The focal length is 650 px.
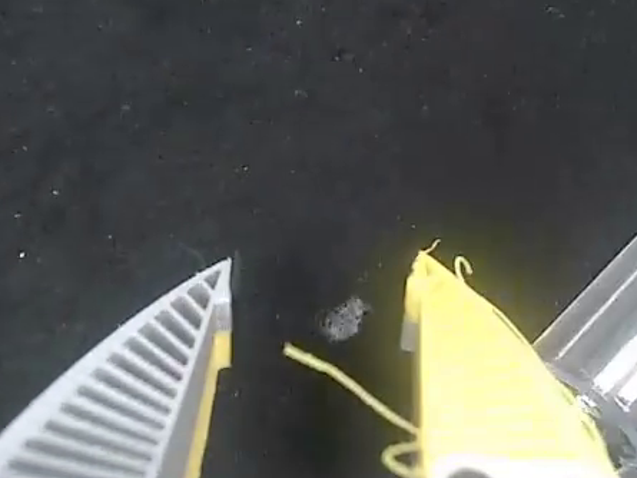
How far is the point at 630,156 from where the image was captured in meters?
0.180

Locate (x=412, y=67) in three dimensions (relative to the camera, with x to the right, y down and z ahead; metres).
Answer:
(0.024, -0.043, 0.161)

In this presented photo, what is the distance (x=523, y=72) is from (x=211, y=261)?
0.094 m

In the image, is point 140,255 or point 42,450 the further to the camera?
point 140,255

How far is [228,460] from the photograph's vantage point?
0.160m

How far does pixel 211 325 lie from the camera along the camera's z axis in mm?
112

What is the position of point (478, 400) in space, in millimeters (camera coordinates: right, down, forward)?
(23, 23, 95)

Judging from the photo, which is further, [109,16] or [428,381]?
[109,16]

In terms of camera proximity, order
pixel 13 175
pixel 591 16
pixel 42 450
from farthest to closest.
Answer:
1. pixel 591 16
2. pixel 13 175
3. pixel 42 450

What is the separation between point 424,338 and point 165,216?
0.227 ft

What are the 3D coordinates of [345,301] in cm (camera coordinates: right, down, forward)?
(0.7, 1.5, 16.2)

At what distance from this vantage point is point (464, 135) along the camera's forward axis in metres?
0.167

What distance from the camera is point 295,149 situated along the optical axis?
0.155 meters

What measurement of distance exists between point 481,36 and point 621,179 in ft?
0.184

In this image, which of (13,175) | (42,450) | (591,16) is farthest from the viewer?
(591,16)

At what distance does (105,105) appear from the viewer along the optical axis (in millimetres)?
144

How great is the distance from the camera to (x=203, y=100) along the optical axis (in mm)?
149

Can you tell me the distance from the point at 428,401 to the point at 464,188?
83mm

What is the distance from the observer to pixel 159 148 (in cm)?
14.7

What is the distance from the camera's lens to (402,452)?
0.168 m

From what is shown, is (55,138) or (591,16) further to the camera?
(591,16)
